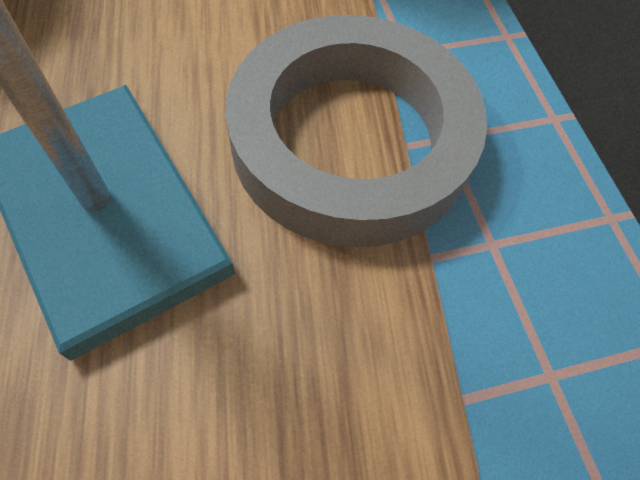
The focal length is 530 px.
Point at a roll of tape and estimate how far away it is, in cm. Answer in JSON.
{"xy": [372, 62], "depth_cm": 25.9}
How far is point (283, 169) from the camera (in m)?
0.215
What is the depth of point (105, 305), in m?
0.195
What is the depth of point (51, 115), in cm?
16.5
